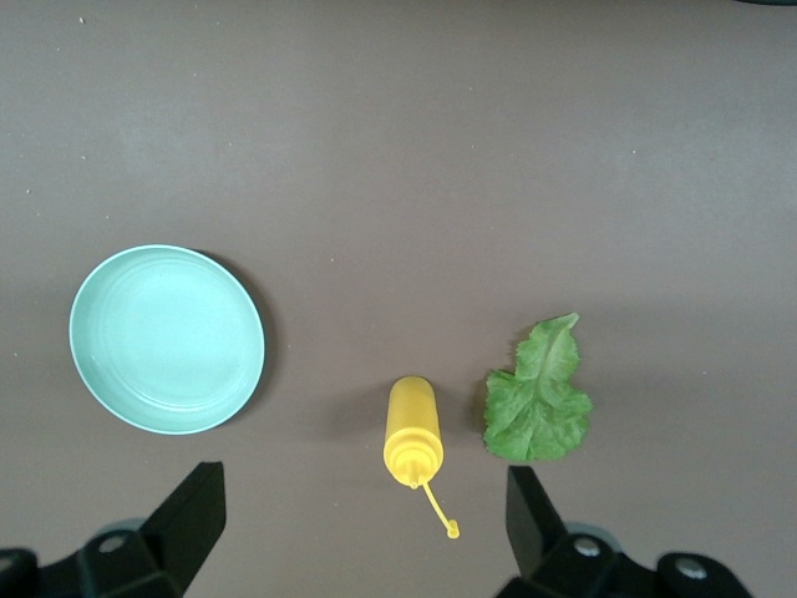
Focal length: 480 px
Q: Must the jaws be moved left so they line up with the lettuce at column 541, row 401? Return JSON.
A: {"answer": false}
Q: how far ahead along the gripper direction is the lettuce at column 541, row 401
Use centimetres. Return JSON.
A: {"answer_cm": 32.9}
